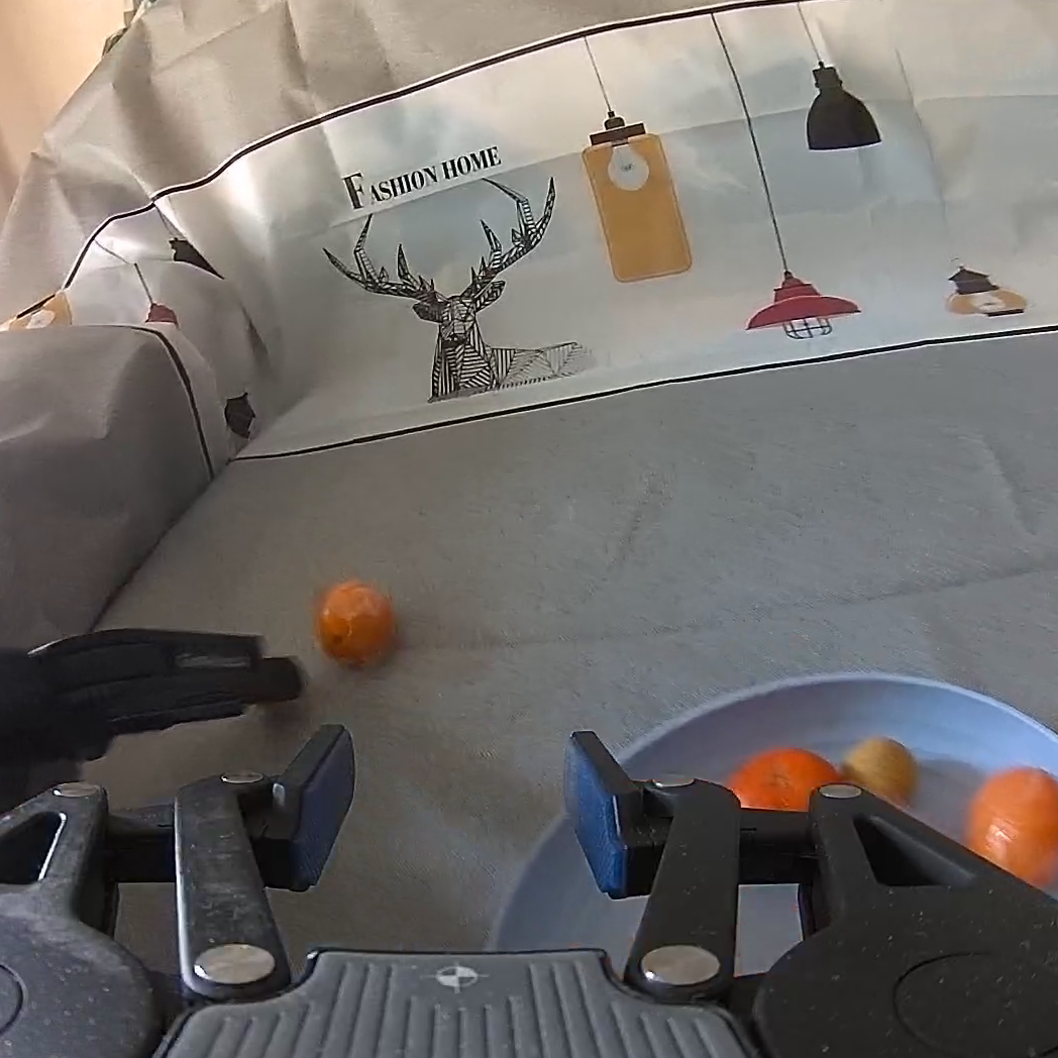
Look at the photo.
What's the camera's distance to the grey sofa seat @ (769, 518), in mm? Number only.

336

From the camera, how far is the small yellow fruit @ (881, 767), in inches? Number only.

7.8

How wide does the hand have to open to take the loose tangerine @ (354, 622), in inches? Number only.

1.5

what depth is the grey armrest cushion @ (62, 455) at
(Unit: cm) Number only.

40.6

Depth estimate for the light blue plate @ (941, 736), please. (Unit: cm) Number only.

20.4

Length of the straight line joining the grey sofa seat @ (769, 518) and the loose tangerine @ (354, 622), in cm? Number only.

20.0

